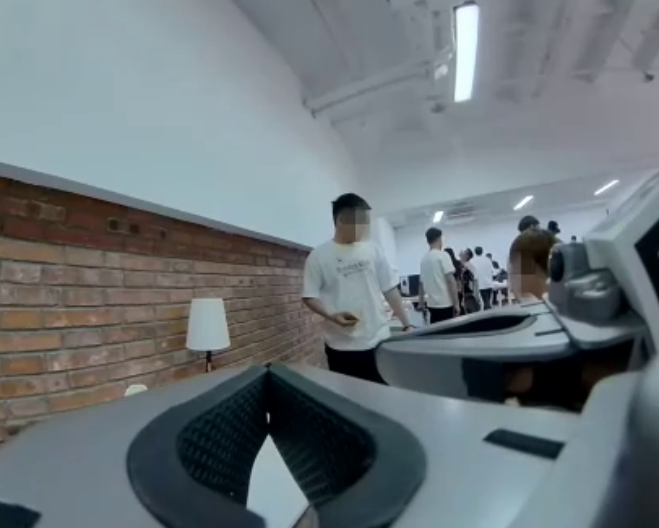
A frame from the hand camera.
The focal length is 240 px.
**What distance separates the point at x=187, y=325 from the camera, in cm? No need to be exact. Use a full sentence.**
The point at x=187, y=325 is at a depth of 81 cm.

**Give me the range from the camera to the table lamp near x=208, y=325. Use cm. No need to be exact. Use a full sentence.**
The distance between the lens and the table lamp near x=208, y=325 is 73 cm.

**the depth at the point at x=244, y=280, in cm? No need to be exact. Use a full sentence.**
Along the camera's viewing axis, the point at x=244, y=280 is 117 cm out.

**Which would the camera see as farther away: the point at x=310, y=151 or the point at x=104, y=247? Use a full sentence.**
Of the point at x=310, y=151 and the point at x=104, y=247, the more remote from the camera is the point at x=310, y=151.

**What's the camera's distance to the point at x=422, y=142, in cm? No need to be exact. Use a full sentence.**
From the viewpoint of this photo, the point at x=422, y=142 is 349 cm away.

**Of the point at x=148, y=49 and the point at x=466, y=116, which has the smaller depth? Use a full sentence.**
Out of the point at x=148, y=49 and the point at x=466, y=116, closest to the camera is the point at x=148, y=49.

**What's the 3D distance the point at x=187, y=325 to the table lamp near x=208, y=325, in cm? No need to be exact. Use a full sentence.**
Measured point to point, the point at x=187, y=325 and the table lamp near x=208, y=325 are 16 cm apart.

